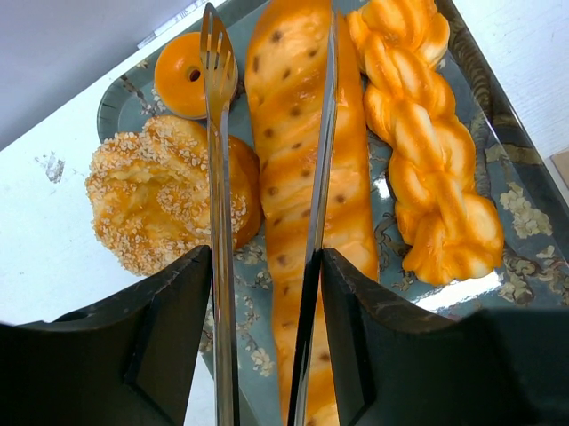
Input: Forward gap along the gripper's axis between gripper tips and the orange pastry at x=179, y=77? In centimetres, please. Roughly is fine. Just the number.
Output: 18
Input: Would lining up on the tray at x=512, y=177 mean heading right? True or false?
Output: true
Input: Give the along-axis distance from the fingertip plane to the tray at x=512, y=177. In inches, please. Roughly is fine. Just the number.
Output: 4
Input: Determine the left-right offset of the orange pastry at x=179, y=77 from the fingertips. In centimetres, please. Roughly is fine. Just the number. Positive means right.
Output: -8
